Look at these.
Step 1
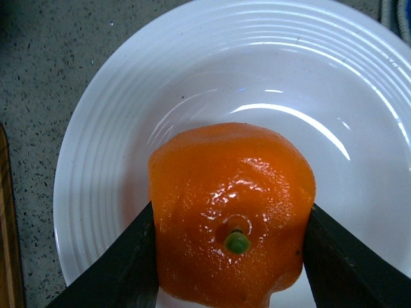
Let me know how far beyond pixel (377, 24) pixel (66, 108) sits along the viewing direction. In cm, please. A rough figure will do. approximately 3 centimeters
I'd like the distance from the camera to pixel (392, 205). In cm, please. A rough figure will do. approximately 15 centimeters
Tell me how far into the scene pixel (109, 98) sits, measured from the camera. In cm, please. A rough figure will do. approximately 13 centimeters
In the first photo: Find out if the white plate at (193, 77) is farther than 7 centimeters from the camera yes
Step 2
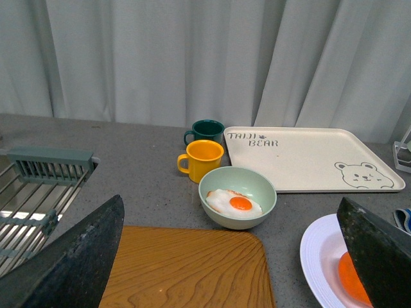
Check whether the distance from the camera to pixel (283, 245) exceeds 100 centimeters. no
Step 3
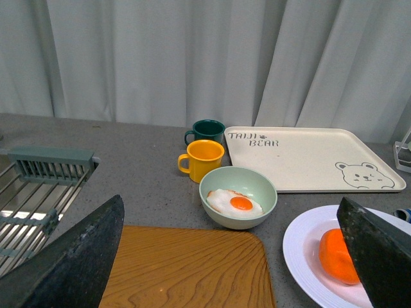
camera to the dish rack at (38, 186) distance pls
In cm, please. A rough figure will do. approximately 60 centimeters
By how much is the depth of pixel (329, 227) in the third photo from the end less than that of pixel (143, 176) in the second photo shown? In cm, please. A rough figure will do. 48 centimeters
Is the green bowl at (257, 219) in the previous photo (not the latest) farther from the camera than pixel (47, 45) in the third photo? no
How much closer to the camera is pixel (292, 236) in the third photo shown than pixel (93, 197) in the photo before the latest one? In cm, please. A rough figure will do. 9 centimeters
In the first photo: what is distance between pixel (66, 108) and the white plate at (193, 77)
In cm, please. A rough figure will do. approximately 8 centimeters
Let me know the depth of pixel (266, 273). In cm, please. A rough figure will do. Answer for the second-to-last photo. approximately 37 centimeters
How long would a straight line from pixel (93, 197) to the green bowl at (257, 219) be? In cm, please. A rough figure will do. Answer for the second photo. approximately 32 centimeters
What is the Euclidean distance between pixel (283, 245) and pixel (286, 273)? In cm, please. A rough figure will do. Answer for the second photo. approximately 5 centimeters
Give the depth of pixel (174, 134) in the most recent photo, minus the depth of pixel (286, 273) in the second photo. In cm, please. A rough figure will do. 35 centimeters
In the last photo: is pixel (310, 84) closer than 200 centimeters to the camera yes
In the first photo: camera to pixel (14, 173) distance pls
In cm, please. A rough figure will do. approximately 15 centimeters
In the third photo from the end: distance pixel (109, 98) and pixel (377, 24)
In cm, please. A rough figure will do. approximately 15 centimeters
